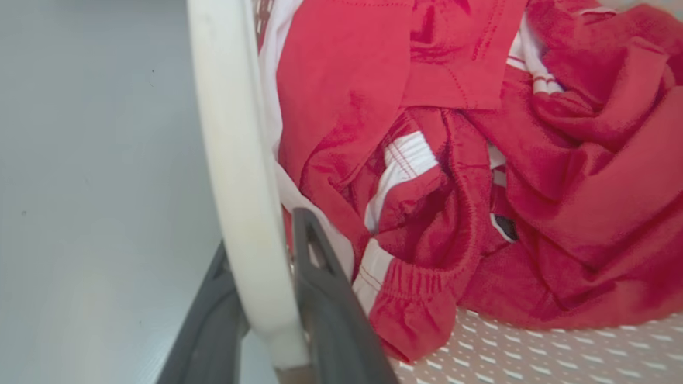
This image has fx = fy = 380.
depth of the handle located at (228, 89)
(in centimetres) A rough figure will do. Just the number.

6

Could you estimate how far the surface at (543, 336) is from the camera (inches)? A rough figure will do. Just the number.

8

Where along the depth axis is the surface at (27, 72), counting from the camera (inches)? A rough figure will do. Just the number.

7

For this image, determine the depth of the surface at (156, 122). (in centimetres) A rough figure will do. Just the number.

19

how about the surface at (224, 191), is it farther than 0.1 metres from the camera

no

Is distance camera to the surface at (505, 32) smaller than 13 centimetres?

no

